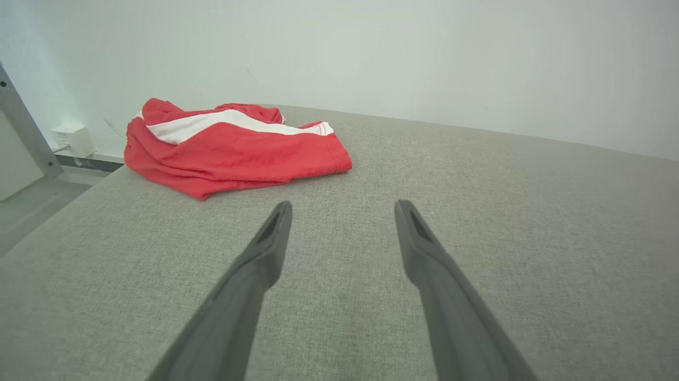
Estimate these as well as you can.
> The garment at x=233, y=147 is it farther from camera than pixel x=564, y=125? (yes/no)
no
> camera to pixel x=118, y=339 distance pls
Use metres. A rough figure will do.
approximately 0.16 m
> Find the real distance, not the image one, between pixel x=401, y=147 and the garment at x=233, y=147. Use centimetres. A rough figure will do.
approximately 21 cm
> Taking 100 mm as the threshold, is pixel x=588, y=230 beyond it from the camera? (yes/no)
yes
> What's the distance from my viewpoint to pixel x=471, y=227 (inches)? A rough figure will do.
approximately 9 in
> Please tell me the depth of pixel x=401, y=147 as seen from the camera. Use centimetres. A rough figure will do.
approximately 34 cm
